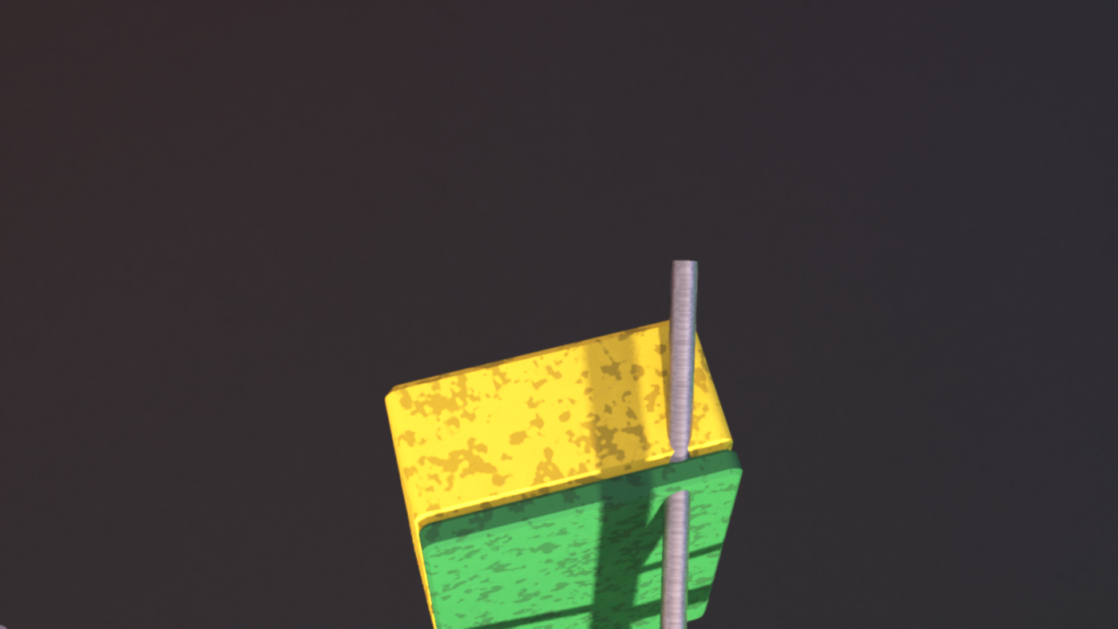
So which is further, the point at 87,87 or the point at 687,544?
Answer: the point at 87,87
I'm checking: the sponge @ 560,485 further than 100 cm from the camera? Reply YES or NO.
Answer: NO.
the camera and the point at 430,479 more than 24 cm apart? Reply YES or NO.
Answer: YES.
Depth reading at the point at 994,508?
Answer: It's roughly 160.7 cm from the lens.
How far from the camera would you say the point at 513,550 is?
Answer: Depth: 39.8 cm.
